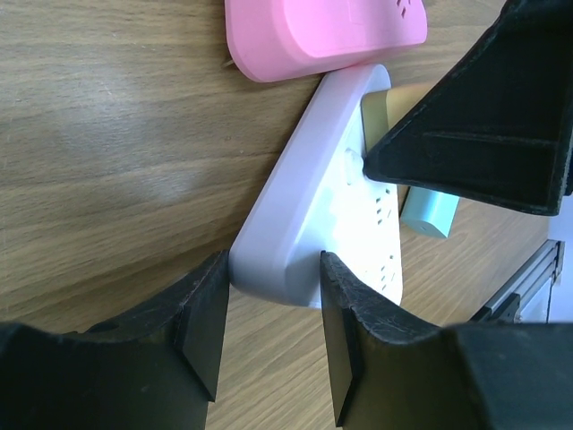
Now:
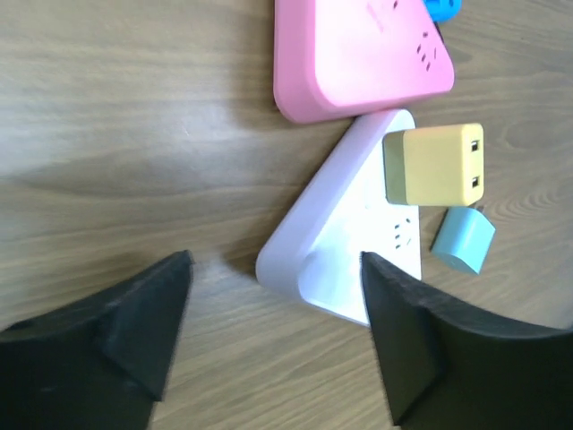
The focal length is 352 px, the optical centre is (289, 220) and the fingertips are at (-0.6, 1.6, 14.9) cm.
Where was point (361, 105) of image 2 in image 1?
[338, 58]
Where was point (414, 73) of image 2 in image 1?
[389, 19]
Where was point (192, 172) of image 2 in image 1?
[122, 144]
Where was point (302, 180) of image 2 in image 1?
[265, 149]
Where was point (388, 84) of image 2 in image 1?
[364, 32]
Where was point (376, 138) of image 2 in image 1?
[354, 99]
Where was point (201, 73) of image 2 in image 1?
[121, 8]
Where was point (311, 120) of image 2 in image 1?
[277, 77]
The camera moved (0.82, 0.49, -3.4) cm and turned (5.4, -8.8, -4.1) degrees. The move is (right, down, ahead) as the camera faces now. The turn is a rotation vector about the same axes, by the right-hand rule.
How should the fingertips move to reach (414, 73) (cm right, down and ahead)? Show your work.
Match in image 1: (389, 19)
Lens distortion: small
Without the rotation = (389, 19) rotated by (-5.4, 8.8, 4.1) degrees = (458, 60)
Shift in x = 458 - 414 = 44 px
Pixels from centre = 458 - 289 = 169 px
Depth = (focal length * move right - pixels from centre * move ahead) / shift = (352 * 0.82 - 169 * (-3.4)) / 44 = (288.64 - (-574.6)) / 44 = 863.24 / 44 = 19.6 cm
Right of the camera = (x - centre x) * depth / focal length = (414 - 289) * 19.6 / 352 = 7.0 cm
Down from the camera = (y - centre y) * depth / focal length = (73 - 220) * 19.6 / 352 = -8.2 cm
Offset = (right, down, depth) - fingertips = (7.0, -8.2, 19.6) - (-0.6, 1.6, 14.9) = (7.6, -9.8, 4.7) cm
Would the fingertips close on that exact spot? no
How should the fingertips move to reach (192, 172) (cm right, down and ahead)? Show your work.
Match in image 1: (122, 144)
Lens distortion: small
Without the rotation = (122, 144) rotated by (-5.4, 8.8, 4.1) degrees = (190, 172)
Shift in x = 190 - 192 = -2 px, too small to triangulate
Estimated depth ≈ 17.7 cm
Right of the camera = (x - centre x) * depth / focal length = (192 - 289) * 17.7 / 352 = -4.9 cm
Down from the camera = (y - centre y) * depth / focal length = (172 - 220) * 17.7 / 352 = -2.4 cm
Offset = (right, down, depth) - fingertips = (-4.9, -2.4, 17.7) - (-0.6, 1.6, 14.9) = (-4.3, -4.0, 2.8) cm
Would the fingertips close on that exact spot? no
